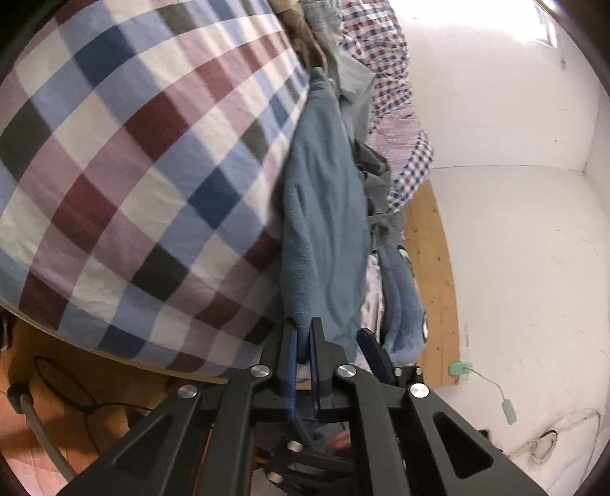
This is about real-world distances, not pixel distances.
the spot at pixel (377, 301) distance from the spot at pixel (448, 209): 109.3 cm
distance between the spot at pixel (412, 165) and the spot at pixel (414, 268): 56.7 cm
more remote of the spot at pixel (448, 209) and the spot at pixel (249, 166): the spot at pixel (448, 209)
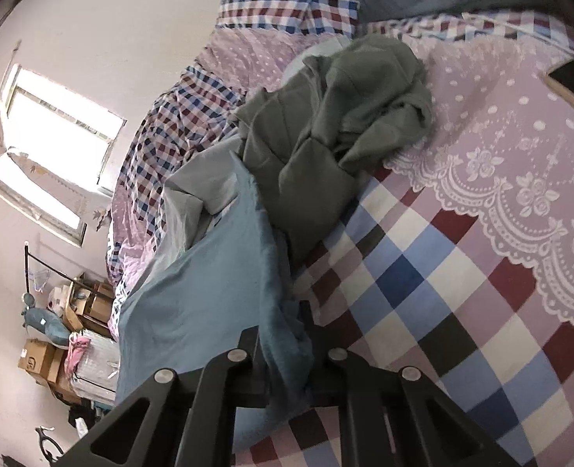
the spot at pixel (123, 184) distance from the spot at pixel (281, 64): 75.7 cm
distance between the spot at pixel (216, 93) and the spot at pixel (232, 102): 9.0 cm
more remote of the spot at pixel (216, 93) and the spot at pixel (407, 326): the spot at pixel (216, 93)
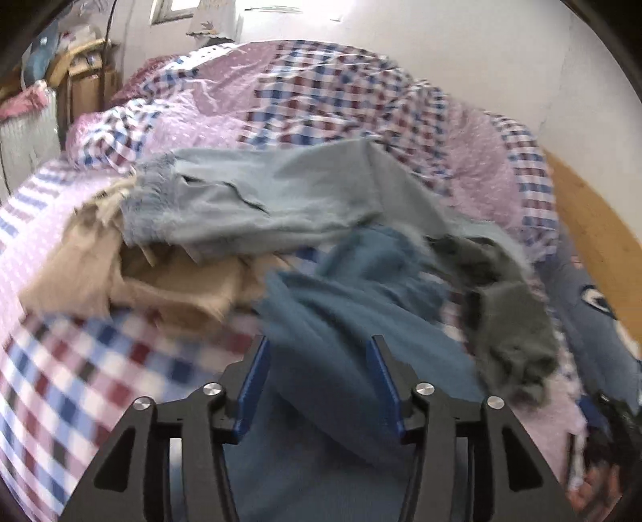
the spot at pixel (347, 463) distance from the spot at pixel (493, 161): 75.9 cm
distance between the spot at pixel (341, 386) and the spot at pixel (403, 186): 38.7 cm
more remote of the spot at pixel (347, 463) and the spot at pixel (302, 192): the spot at pixel (302, 192)
